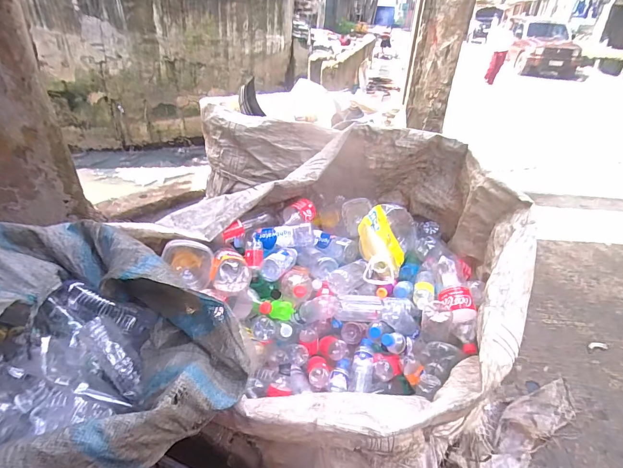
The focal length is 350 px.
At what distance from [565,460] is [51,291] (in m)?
1.503

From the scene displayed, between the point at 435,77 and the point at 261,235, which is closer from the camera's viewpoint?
the point at 261,235

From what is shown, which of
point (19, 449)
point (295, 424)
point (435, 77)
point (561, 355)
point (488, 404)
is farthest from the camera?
point (435, 77)

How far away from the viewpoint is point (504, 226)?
3.347 feet

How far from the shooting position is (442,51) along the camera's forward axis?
6.951ft

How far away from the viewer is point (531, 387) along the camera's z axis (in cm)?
135.3

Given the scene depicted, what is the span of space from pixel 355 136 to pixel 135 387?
3.435 ft

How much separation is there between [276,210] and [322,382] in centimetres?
68.7

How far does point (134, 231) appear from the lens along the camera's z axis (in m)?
0.960

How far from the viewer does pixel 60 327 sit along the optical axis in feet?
2.190

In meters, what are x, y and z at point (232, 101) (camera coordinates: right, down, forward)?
(-0.451, -0.750, 1.991)

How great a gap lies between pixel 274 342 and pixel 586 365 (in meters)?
1.320

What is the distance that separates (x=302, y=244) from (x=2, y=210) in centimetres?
129.5

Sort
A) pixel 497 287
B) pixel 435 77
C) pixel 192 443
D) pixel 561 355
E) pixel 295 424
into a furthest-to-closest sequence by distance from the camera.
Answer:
1. pixel 435 77
2. pixel 561 355
3. pixel 192 443
4. pixel 497 287
5. pixel 295 424

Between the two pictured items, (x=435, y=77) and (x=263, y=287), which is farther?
(x=435, y=77)

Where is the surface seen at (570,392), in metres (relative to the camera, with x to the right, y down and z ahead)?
(0.977, 0.596, 1.322)

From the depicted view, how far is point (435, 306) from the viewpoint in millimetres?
932

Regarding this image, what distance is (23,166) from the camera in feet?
4.522

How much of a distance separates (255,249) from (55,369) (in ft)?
1.824

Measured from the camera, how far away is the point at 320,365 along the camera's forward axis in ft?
2.933

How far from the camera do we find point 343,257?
3.974 feet

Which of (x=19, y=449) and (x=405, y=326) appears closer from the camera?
(x=19, y=449)

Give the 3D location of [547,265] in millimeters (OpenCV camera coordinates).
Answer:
(1363, 181, 2024)
